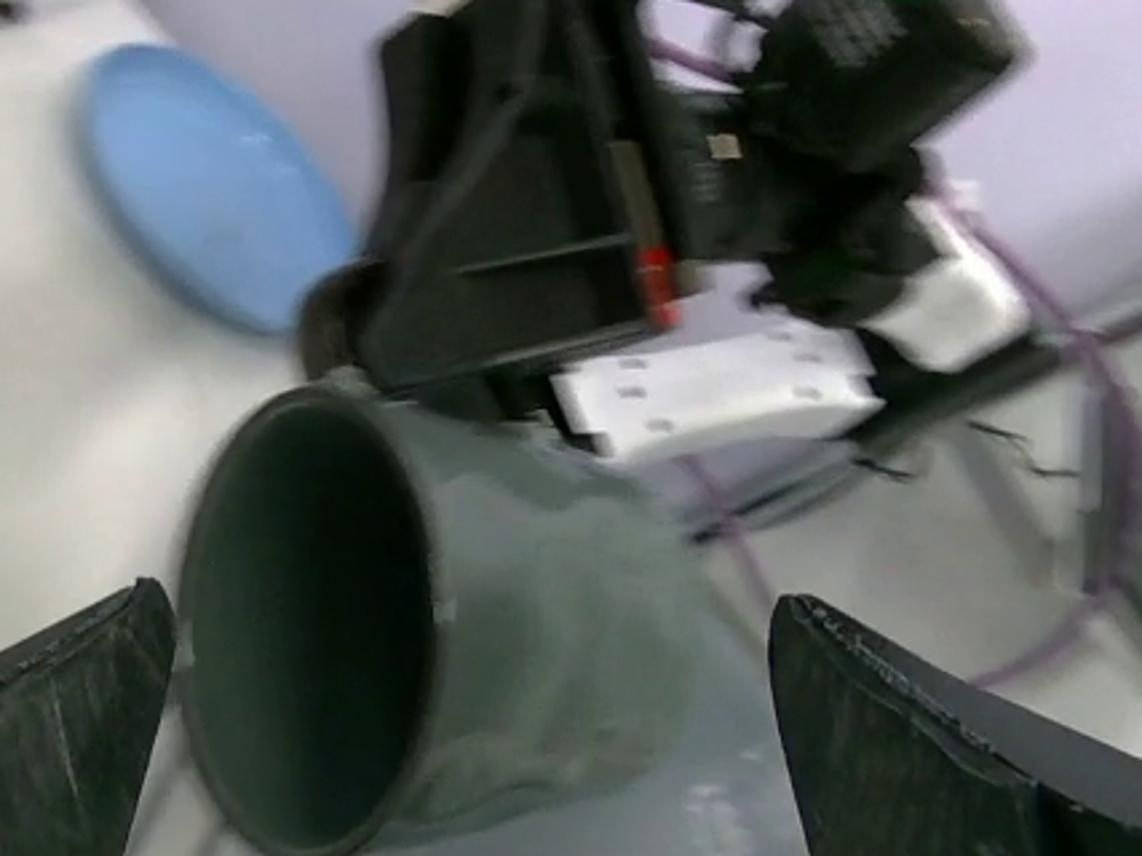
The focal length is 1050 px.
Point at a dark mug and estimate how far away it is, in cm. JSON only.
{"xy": [445, 613], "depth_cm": 17.5}
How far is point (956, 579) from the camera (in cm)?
95.7
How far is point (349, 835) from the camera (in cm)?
19.0
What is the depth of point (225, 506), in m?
0.217
